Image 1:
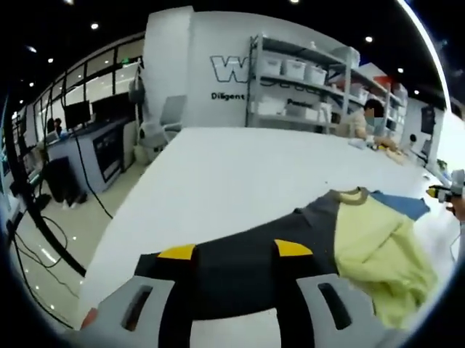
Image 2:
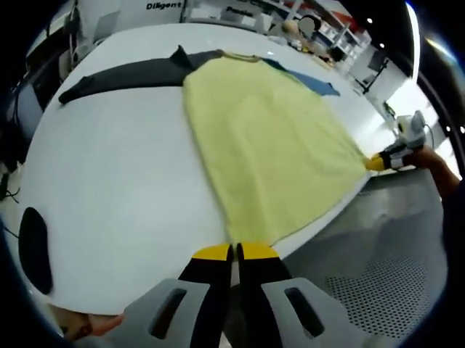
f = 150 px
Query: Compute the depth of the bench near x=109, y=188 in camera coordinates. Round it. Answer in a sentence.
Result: The distance between the lens and the bench near x=109, y=188 is 11 centimeters.
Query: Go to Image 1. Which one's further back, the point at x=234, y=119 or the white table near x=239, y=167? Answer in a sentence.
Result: Depth comparison of the point at x=234, y=119 and the white table near x=239, y=167: the farther is the point at x=234, y=119.
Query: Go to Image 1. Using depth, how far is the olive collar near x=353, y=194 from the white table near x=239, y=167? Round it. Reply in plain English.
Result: Straight-line distance, the olive collar near x=353, y=194 to the white table near x=239, y=167: 32 centimeters.
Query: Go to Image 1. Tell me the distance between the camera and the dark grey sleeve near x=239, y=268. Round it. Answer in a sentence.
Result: The estimated depth of the dark grey sleeve near x=239, y=268 from the camera is 16 centimeters.
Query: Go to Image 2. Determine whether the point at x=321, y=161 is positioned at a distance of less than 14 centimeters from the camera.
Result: No.
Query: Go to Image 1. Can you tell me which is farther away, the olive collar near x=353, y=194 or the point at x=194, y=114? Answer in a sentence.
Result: Between the olive collar near x=353, y=194 and the point at x=194, y=114, the more distant from the lens is the point at x=194, y=114.
